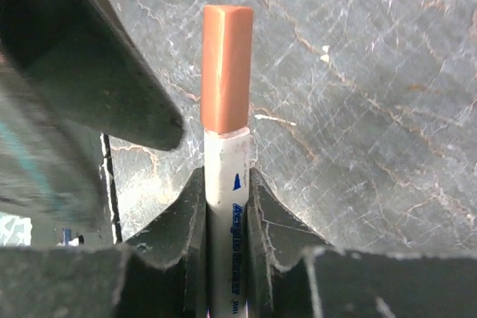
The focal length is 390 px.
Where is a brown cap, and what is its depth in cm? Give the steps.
Position in the image: (228, 19)
Edges: (224, 133), (228, 6)
Apparent size = sqrt((228 - 224)^2 + (133 - 6)^2) = 127 px
True size ≈ 2.9 cm
Distance from the camera = focal length * true size / apparent size = 390 * 2.9 / 127 = 8.9 cm
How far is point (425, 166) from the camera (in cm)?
20.1
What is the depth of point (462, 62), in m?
0.207
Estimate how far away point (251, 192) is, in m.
0.115
